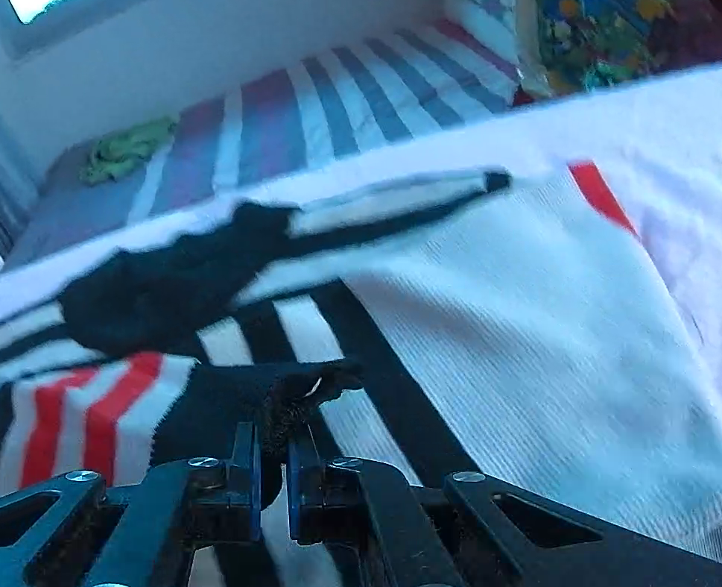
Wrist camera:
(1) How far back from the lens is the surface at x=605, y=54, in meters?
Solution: Measured from the camera, the surface at x=605, y=54 is 1.032 meters away.
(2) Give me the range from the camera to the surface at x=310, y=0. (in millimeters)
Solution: The camera sees the surface at x=310, y=0 at a depth of 1508 millimeters.
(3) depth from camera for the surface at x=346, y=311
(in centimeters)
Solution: The distance between the lens and the surface at x=346, y=311 is 24.9 centimeters.
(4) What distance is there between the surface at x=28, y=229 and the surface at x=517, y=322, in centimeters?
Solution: The vector from the surface at x=28, y=229 to the surface at x=517, y=322 has a length of 128.3 centimeters.
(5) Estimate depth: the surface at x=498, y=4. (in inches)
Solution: Relative to the camera, the surface at x=498, y=4 sits at a depth of 47.1 inches.
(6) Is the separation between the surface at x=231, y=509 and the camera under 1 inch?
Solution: No.
